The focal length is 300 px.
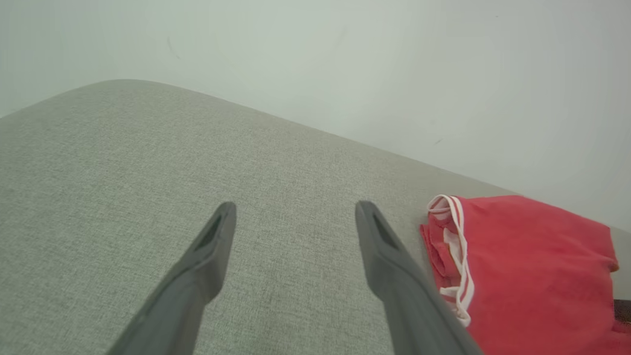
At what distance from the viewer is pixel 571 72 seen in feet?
1.893

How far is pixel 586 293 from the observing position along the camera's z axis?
22.2 centimetres

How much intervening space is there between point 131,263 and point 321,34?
1.678 ft

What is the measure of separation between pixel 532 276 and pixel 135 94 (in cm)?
47.6

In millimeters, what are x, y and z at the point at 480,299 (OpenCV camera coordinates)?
(113, 84, 201)

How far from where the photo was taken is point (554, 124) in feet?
2.048

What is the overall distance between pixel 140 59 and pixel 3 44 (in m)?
0.309

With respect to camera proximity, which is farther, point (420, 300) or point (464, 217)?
point (464, 217)

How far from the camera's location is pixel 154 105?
0.361 metres

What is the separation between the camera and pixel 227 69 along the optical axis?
586 mm

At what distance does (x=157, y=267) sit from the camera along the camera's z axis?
17.7 centimetres

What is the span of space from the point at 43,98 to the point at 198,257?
82.3 centimetres

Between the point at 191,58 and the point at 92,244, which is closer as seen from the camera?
the point at 92,244

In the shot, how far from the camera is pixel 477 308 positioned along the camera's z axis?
0.643ft

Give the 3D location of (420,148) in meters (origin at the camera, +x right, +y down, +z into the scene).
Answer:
(0.226, -0.061, 0.658)

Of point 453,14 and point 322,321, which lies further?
point 453,14

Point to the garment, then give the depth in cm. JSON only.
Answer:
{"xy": [532, 275], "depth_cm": 22.5}

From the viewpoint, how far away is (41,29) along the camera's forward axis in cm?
54.7
